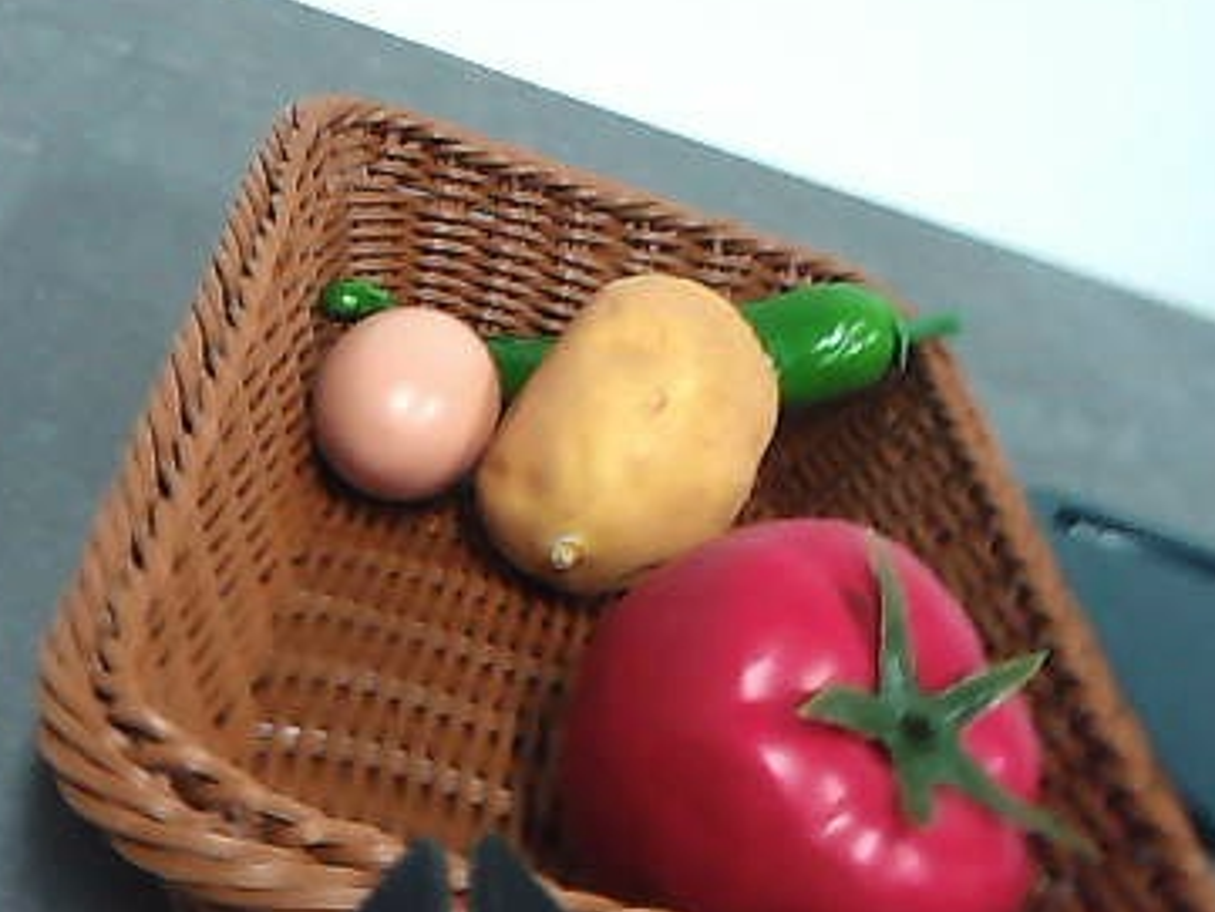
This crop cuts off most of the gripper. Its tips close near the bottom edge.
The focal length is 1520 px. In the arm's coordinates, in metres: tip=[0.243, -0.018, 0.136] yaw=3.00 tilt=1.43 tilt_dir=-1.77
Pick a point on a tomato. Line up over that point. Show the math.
Tomato: pixel (795, 742)
Going straight down, the gripper lands: below the image
Gap right in the image: about 0.070 m
Gap up in the image: about 0.099 m
Image right, in the arm's axes = (cos(yaw), sin(yaw)) = (cos(3.00), sin(3.00)) = (-0.990, 0.141)
Image up, in the arm's axes = (-sin(yaw), cos(yaw)) = (-0.141, -0.990)
Move = gap right * image right + gap up * image up = 0.070 * (-0.990, 0.141) + 0.099 * (-0.141, -0.990) = (-0.083, -0.088) m
Target = tip + move = (0.243, -0.018) + (-0.083, -0.088) = (0.160, -0.106) m
Distance to move = sqrt((-0.083)^2 + (-0.088)^2) = 0.121 m
Lined up before the move (within 0.02 m)? 0.121 >= 0.02, so no
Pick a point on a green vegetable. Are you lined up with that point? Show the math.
Green vegetable: pixel (832, 338)
Going straight down, the gripper lands: below the image
Gap right in the image: about 0.118 m
Gap up in the image: about 0.289 m
Image right, in the arm's axes = (cos(yaw), sin(yaw)) = (cos(3.00), sin(3.00)) = (-0.990, 0.141)
Image up, in the arm's axes = (-sin(yaw), cos(yaw)) = (-0.141, -0.990)
Move = gap right * image right + gap up * image up = 0.118 * (-0.990, 0.141) + 0.289 * (-0.141, -0.990) = (-0.158, -0.269) m
Target = tip + move = (0.243, -0.018) + (-0.158, -0.269) = (0.085, -0.287) m
Distance to move = sqrt((-0.158)^2 + (-0.269)^2) = 0.312 m
Lined up (within 0.02 m)? 0.312 >= 0.02, so no
